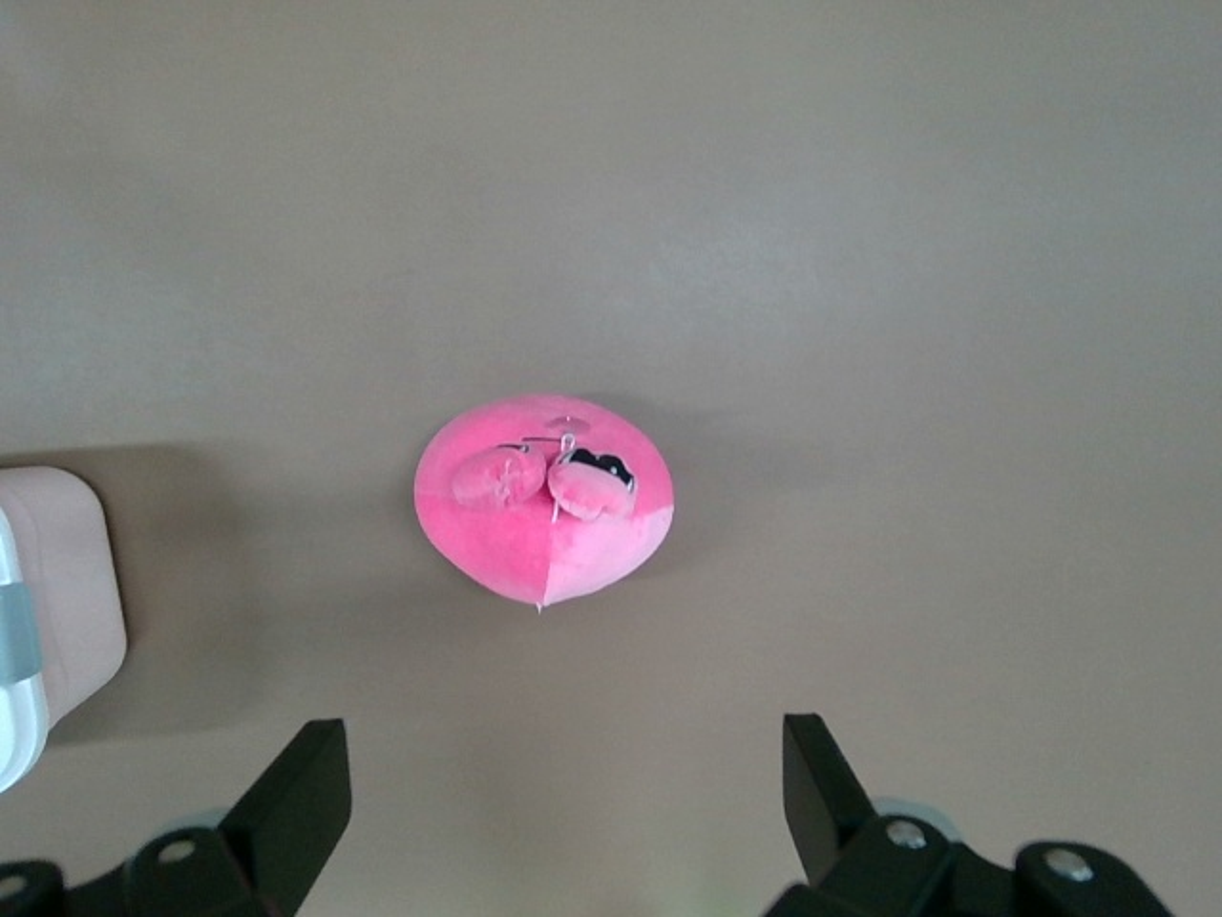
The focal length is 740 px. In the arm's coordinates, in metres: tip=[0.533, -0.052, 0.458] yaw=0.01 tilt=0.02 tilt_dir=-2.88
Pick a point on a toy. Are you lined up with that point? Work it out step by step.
Toy: at (545, 503)
Spot straight below the gripper: (603, 504)
Offset right in the image ≈ -0.038 m
Offset up in the image ≈ -0.005 m
Image right, in the arm's axes = (cos(yaw), sin(yaw)) = (cos(0.01), sin(0.01)) = (1.000, 0.010)
Image up, in the arm's axes = (-sin(yaw), cos(yaw)) = (-0.010, 1.000)
Move = offset right * image right + offset up * image up = -0.038 * (1.000, 0.010) + (-0.005) * (-0.010, 1.000) = (-0.038, -0.005) m
New position = tip + move = (0.533, -0.052) + (-0.038, -0.005) = (0.495, -0.057) m
Length of the move = sqrt((-0.038)^2 + (-0.005)^2) = 0.038 m
Lined up (within 0.02 m)? 0.038 >= 0.02, so no
